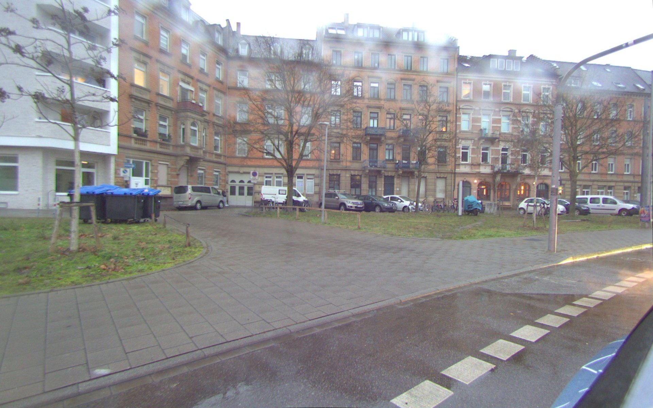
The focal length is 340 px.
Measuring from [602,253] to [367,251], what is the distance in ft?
24.3

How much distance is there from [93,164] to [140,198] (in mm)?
14058

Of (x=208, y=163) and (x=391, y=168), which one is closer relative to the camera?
(x=208, y=163)

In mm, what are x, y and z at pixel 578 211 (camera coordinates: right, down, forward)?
(21721, 976, 28655)

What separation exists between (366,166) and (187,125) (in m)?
19.3

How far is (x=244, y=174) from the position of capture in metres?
37.4

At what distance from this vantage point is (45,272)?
5829mm

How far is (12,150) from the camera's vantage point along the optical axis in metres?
21.2

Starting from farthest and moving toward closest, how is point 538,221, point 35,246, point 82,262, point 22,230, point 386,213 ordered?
point 386,213, point 538,221, point 22,230, point 35,246, point 82,262

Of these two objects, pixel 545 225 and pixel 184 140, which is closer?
pixel 545 225

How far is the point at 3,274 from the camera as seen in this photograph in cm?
570

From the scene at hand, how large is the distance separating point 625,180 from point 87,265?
5592cm

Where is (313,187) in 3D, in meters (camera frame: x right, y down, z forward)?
(-1.02, -1.35, 38.28)

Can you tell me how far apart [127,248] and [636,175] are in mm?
56459

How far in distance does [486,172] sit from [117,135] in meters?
38.0

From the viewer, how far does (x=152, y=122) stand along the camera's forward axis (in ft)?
90.5

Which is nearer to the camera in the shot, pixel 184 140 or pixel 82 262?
pixel 82 262

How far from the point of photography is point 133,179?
26358mm

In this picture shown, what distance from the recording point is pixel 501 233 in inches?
522

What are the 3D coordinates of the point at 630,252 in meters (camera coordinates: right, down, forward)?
(9.68, 1.59, 10.60)

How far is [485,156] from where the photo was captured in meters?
46.2

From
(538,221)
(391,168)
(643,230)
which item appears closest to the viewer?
(643,230)

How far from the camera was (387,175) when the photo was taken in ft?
129
